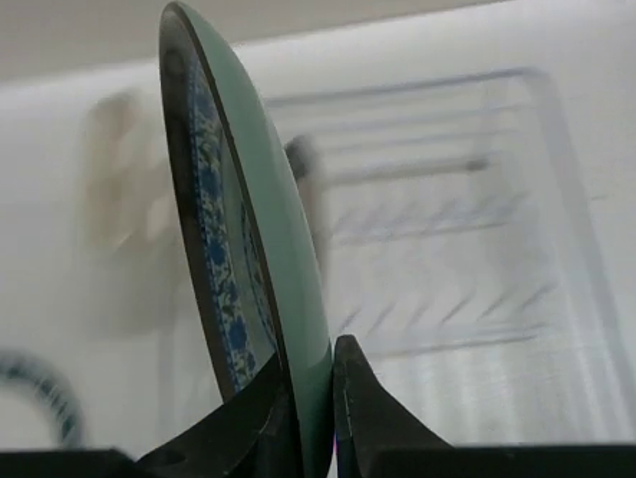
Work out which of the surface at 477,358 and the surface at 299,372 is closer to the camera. the surface at 299,372
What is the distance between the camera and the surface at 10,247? 56.3 centimeters
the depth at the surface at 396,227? 53.3 centimeters
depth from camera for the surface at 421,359 48.0 centimeters
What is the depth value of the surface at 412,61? 61.3 centimeters
